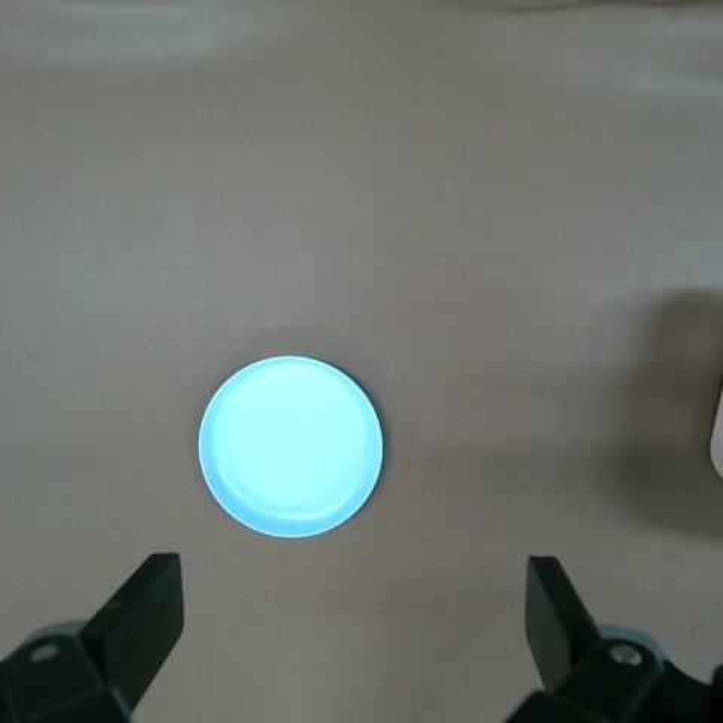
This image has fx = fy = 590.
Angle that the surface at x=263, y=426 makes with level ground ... 1 deg
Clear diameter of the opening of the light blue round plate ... 17cm
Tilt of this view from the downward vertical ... 4 deg
